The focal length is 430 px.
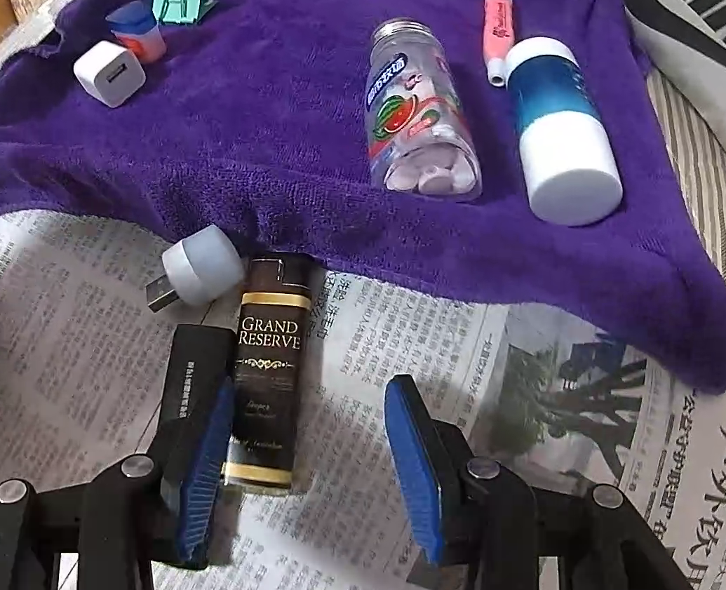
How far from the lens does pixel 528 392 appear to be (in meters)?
0.134

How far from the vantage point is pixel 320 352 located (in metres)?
0.141

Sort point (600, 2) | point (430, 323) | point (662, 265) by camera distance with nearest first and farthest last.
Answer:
point (662, 265) → point (430, 323) → point (600, 2)

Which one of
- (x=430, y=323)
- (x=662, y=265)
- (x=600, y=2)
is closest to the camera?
(x=662, y=265)

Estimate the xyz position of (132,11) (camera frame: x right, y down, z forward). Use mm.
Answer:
(-120, -154, 171)

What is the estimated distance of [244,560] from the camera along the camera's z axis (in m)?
0.114

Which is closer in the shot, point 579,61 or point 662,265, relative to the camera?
point 662,265

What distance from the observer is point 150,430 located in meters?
0.129

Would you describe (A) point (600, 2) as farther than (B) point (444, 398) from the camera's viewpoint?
Yes

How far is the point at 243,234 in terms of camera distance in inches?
5.59

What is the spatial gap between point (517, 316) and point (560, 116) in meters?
0.073

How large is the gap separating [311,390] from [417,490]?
60 millimetres

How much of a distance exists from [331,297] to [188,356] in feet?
0.171

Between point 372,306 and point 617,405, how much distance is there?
0.096 meters

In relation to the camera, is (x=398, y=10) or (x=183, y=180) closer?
(x=183, y=180)

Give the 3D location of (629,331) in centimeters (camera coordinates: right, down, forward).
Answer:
(9.6, 1.4, 13.3)

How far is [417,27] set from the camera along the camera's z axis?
0.514 ft

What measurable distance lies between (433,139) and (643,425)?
12.4cm

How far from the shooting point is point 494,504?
70mm

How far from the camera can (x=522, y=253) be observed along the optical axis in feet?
0.387

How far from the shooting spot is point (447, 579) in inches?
4.39

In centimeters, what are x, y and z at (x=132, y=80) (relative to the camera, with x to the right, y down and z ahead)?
(-11.9, -11.4, 18.3)

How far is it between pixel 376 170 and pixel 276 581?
141 mm
